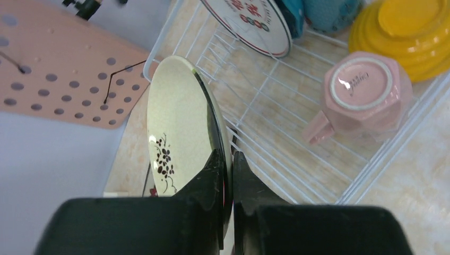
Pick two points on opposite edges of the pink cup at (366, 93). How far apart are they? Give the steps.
Physical size ~ 7.9 cm
Opposite edges: (349, 137), (381, 56)
Size in pixels = sqrt((381 - 349)**2 + (137 - 56)**2) = 87 px
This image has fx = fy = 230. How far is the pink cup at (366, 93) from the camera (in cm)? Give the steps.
Depth = focal length * physical size / size in pixels = 230 * 7.9 / 87 = 20.9 cm
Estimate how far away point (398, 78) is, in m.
0.183
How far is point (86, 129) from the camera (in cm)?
60.9
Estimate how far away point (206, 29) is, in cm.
51.9
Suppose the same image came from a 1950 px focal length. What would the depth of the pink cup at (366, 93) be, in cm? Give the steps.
Depth = focal length * physical size / size in pixels = 1950 * 7.9 / 87 = 177.1 cm
